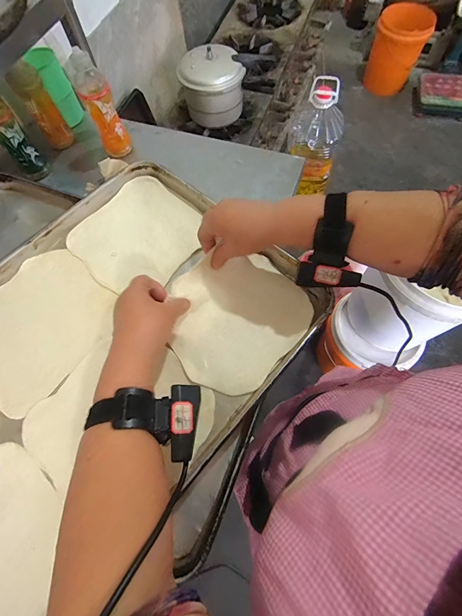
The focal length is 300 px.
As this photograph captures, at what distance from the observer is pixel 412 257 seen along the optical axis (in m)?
0.293

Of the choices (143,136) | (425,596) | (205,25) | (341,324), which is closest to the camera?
(425,596)

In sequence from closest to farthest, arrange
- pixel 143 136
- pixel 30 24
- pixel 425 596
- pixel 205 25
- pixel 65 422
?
pixel 425 596 → pixel 65 422 → pixel 30 24 → pixel 143 136 → pixel 205 25

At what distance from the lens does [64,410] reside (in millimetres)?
378

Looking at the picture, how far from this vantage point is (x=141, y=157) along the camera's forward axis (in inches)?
32.02

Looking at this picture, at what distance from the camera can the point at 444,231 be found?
0.887 ft

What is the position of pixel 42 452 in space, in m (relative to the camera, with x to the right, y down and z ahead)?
(-0.224, 0.172, 0.361)

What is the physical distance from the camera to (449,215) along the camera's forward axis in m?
0.265

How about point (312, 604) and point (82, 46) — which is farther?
point (82, 46)

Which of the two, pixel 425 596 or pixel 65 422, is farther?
pixel 65 422

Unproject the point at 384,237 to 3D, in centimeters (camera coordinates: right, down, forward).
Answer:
(15.0, -6.9, 29.8)

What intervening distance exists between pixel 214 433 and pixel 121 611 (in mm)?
174

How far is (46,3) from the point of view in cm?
59.6

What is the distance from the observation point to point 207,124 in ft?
4.897

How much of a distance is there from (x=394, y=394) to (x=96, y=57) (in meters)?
1.396

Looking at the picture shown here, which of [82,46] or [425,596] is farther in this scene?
[82,46]

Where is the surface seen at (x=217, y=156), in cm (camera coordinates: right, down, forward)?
(-3.6, -40.5, 81.2)

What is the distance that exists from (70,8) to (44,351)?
69.6cm

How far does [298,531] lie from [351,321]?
2.883 feet

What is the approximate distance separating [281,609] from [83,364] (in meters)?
0.331

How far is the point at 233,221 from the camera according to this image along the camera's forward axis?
0.354 meters

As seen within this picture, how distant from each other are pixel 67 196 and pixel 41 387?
32.8 cm

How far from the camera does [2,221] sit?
546mm
